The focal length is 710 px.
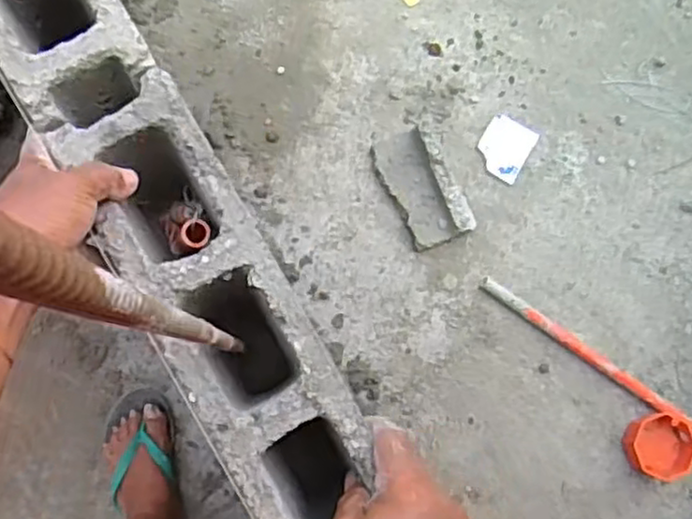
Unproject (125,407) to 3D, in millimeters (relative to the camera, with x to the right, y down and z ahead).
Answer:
(-349, 237, 1119)

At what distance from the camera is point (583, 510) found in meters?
1.19

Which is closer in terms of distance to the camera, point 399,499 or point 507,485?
point 399,499

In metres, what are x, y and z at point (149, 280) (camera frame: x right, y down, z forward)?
(-0.131, 0.015, 0.474)

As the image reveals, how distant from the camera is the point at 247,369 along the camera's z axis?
25.43 inches

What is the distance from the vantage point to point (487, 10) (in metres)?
1.31

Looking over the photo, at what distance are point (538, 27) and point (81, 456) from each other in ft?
3.57

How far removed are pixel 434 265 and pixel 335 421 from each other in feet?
2.58

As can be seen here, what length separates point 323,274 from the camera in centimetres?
120.5

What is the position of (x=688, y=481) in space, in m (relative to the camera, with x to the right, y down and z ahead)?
(0.606, 0.393, 1.239)

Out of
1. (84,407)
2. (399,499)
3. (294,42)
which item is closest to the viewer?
(399,499)

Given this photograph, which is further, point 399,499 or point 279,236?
point 279,236

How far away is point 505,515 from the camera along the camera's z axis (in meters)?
1.17

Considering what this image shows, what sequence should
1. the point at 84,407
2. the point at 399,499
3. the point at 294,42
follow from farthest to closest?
the point at 294,42 → the point at 84,407 → the point at 399,499

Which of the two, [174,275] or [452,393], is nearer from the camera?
[174,275]

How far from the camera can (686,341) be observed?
4.103 feet

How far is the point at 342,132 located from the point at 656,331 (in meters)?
0.66

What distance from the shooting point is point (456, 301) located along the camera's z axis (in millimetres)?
1220

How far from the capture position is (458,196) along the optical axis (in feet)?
3.92

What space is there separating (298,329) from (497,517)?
840 mm

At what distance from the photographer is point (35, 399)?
1130 mm

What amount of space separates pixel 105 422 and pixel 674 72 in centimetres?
119.2

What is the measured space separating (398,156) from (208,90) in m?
0.34
